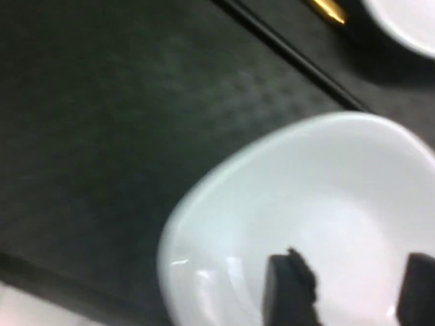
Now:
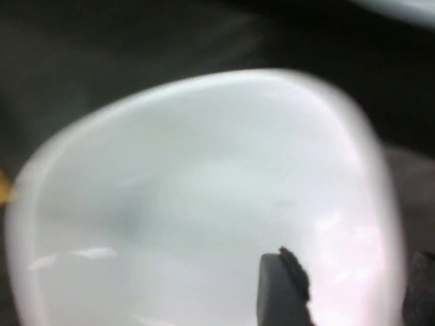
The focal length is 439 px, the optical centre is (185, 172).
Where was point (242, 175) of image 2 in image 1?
out of view
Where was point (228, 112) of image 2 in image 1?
out of view
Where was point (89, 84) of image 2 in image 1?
out of view
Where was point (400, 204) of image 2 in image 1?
out of view
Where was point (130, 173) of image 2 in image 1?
out of view
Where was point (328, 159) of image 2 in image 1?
out of view
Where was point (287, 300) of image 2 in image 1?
on the gripper
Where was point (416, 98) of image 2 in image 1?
out of view
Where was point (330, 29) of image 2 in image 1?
out of view
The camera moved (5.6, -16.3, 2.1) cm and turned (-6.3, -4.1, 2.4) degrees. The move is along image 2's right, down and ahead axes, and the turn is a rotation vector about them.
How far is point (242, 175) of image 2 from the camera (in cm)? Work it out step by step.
Same point in image 1: out of view, so can't triangulate
Depth by eye ≈ 17.9 cm
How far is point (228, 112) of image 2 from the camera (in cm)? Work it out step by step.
Same point in image 1: out of view, so can't triangulate
Depth by eye ≈ 17.6 cm
